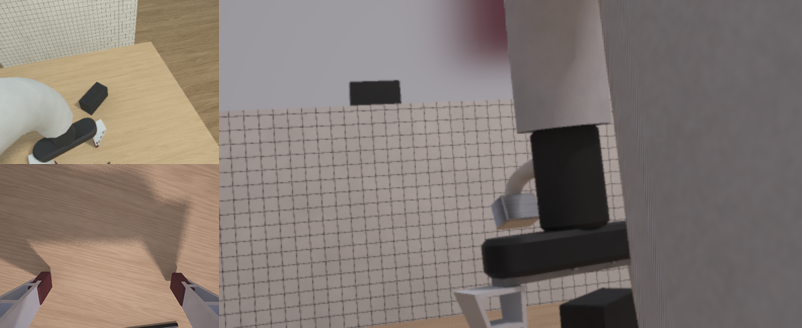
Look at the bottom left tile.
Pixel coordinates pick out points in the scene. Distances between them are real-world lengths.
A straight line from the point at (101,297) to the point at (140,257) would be 57 millimeters long.
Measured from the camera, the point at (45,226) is 132 millimeters away.
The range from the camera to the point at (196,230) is 134 millimeters.
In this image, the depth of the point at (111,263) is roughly 145 millimeters.
